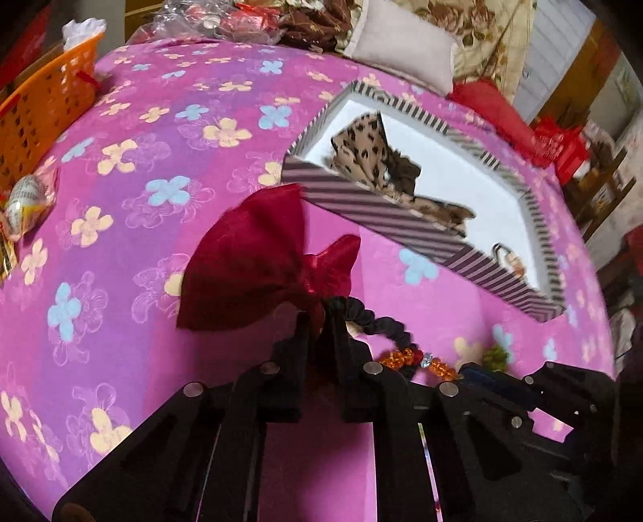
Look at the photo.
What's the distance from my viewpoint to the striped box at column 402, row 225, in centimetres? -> From the lens, the striped box at column 402, row 225 is about 17.0 centimetres away.
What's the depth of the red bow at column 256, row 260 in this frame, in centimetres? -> The red bow at column 256, row 260 lies at roughly 9.4 centimetres from the camera.
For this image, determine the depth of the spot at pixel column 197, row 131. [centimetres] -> The estimated depth of the spot at pixel column 197, row 131 from the camera is 19.6 centimetres.
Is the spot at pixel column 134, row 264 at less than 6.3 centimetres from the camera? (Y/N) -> N.
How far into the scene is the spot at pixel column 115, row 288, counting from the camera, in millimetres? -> The camera sees the spot at pixel column 115, row 288 at a depth of 118 millimetres.
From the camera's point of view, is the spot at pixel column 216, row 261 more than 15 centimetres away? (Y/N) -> N.
